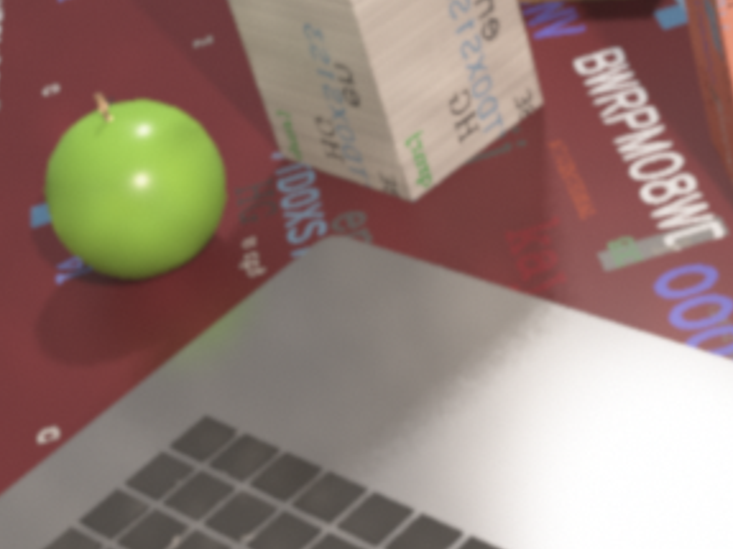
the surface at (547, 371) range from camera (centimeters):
58.2
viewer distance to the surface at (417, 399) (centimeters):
58.8
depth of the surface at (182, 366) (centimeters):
63.6
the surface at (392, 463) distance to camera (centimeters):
56.6
